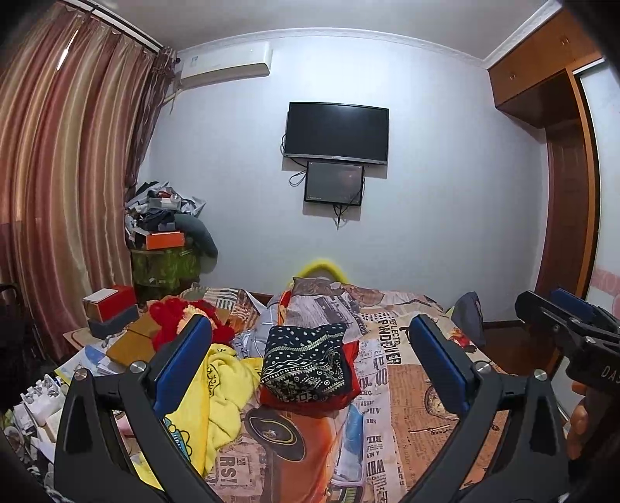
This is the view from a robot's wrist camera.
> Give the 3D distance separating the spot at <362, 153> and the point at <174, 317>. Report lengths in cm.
145.1
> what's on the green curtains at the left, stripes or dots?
the curtains aren't green, they're reddish-brown and tan, with stripes.
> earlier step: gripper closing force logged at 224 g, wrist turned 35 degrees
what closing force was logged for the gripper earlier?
the logged closing force was 224 g.
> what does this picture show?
it shows a cluttered bedroom with clothes on a bed, seen past the dark arms of a gripper.
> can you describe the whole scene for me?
a bed with a newspaper-print cover has clothes lying on it, with a messy pile of boxes and other items to the left. two dark screens and an air conditioner are mounted on the pale wall behind it, and striped curtains hang on the left. dark gripper parts with blue pads reach in from the bottom and right.
